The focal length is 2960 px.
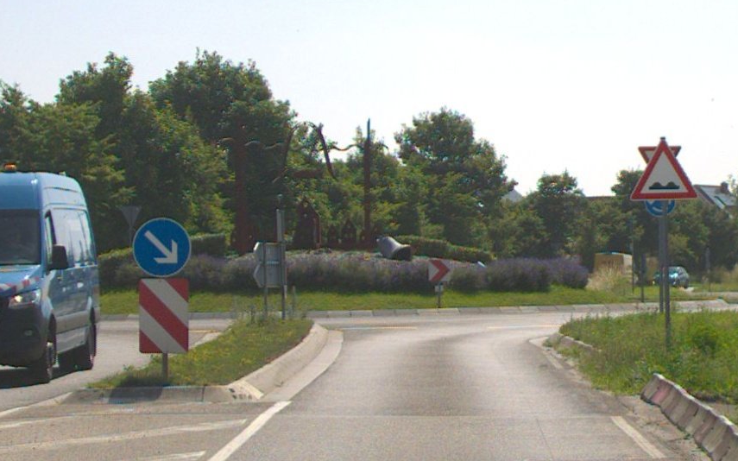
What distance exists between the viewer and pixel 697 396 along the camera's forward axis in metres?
27.4

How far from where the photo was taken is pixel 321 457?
21167mm

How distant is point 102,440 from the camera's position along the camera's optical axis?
928 inches

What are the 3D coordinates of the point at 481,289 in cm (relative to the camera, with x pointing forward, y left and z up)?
(7121, -270, -141)

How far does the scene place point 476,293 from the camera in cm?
7073

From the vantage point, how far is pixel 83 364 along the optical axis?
36318 mm

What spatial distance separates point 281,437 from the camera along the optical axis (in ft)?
76.7

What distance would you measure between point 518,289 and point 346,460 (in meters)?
50.8

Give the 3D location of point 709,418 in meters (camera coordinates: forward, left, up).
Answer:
(24.96, -2.88, -1.58)

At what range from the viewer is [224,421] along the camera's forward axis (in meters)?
25.6

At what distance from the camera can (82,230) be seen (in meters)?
37.0

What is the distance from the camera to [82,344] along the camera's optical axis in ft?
119

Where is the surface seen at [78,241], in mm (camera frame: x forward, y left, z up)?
(36732, 3595, -133)
